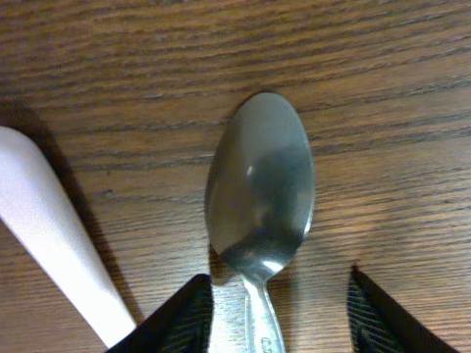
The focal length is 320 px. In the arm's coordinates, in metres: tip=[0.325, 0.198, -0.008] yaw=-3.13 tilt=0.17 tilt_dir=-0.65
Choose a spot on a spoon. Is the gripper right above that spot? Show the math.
Spoon: pixel (260, 182)
Where the gripper would land: (281, 279)
Offset right in the image ≈ -0.005 m
Offset up in the image ≈ 0.036 m
Image right, in the arm's axes = (cos(yaw), sin(yaw)) = (cos(-3.13), sin(-3.13)) = (-1.000, -0.012)
Image up, in the arm's axes = (-sin(yaw), cos(yaw)) = (0.012, -1.000)
Move = offset right × image right + offset up × image up = -0.005 × (-1.000, -0.012) + 0.036 × (0.012, -1.000) = (0.005, -0.036) m
New position = tip + move = (0.325, 0.198) + (0.005, -0.036) = (0.330, 0.162) m
Length of the move = √(0.005² + (-0.036)²) = 0.036 m
Lined up (within 0.02 m)? 0.036 ≥ 0.02, so no
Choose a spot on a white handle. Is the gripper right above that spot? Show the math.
White handle: pixel (10, 172)
Where the gripper would land: (281, 279)
Offset right in the image ≈ -0.076 m
Offset up in the image ≈ 0.036 m
Image right, in the arm's axes = (cos(yaw), sin(yaw)) = (cos(-3.13), sin(-3.13)) = (-1.000, -0.012)
Image up, in the arm's axes = (-sin(yaw), cos(yaw)) = (0.012, -1.000)
Move = offset right × image right + offset up × image up = -0.076 × (-1.000, -0.012) + 0.036 × (0.012, -1.000) = (0.076, -0.035) m
New position = tip + move = (0.325, 0.198) + (0.076, -0.035) = (0.401, 0.163) m
Length of the move = √(0.076² + (-0.035)²) = 0.084 m
Lined up (within 0.02 m)? 0.084 ≥ 0.02, so no
